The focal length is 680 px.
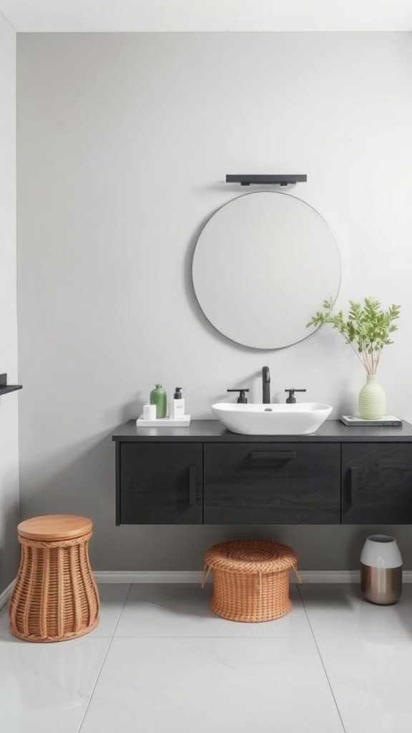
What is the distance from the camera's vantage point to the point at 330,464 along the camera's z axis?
2.78 m

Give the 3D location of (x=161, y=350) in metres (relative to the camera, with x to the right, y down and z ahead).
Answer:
(-0.21, -0.08, 3.20)

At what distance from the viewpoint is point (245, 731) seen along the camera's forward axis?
2.03 meters

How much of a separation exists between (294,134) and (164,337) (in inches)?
44.1

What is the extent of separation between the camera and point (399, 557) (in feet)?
9.83

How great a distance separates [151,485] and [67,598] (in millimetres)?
544

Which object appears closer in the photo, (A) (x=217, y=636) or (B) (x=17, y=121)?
(A) (x=217, y=636)

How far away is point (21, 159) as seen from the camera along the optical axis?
316 centimetres

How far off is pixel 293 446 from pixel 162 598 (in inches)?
37.5

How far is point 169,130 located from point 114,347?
1.05m

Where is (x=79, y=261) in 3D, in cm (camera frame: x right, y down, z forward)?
(-60, -49, 319)

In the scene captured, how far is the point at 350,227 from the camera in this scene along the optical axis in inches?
125

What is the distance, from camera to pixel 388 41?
3131 mm

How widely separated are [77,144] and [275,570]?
211cm

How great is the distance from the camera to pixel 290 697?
2.21 meters

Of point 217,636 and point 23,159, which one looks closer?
point 217,636

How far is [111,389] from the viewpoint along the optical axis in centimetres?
321

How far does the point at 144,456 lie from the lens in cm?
281

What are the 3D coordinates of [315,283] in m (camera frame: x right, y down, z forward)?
(0.51, -0.39, 3.16)

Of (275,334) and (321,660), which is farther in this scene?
(275,334)

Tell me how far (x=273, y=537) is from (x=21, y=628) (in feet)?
3.98
